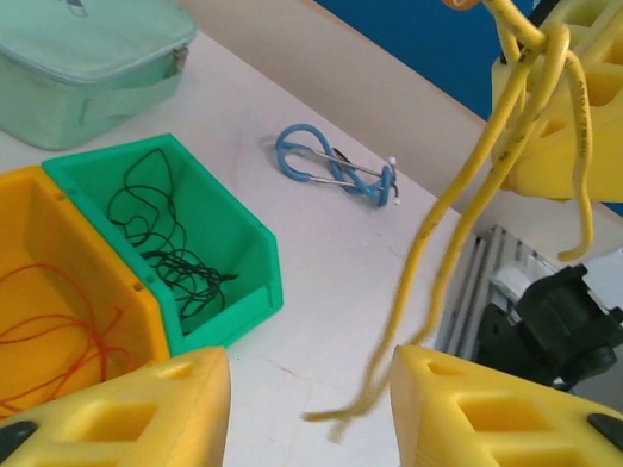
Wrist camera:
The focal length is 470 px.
Prompt: If the wrist turned the camera toward the mint-green case @ (43, 38), would it be turning left or right?
Response: left

Prompt: Was the camera aimed too far left to have the mint-green case @ (43, 38) centred?
Response: no

